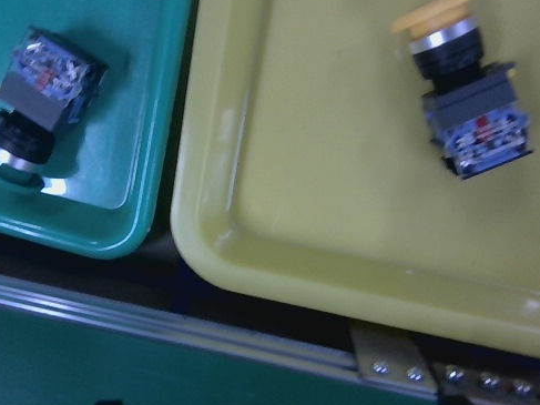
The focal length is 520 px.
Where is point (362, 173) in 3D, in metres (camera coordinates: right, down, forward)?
(0.047, -0.015, 0.266)

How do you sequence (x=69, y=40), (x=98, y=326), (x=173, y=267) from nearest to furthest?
(x=98, y=326), (x=69, y=40), (x=173, y=267)

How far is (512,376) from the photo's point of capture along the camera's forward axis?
0.775 feet

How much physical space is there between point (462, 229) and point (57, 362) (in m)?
0.208

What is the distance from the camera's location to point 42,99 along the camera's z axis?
0.786 ft

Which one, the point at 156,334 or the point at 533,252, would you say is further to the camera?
the point at 533,252

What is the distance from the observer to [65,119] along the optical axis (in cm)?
24.7

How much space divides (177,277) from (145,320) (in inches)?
2.14

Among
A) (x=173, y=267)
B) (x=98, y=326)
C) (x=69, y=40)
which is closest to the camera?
(x=98, y=326)

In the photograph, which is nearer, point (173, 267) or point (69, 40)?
point (69, 40)

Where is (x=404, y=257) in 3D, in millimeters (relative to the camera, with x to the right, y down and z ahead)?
(70, 29, 275)

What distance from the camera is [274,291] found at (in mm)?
254

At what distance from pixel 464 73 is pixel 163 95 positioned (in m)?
0.131

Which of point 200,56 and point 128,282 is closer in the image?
point 200,56

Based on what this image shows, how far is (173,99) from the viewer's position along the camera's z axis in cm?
24.1

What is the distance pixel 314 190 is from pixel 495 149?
0.086m

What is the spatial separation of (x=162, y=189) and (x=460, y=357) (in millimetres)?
171

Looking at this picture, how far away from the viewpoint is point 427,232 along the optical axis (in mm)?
271

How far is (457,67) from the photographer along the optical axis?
22.3 cm

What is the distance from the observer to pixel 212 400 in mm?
226

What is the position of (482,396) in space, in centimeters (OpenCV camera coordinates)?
(8.9, 8.1, 21.8)

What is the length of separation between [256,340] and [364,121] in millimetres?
118

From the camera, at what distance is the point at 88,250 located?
0.855ft
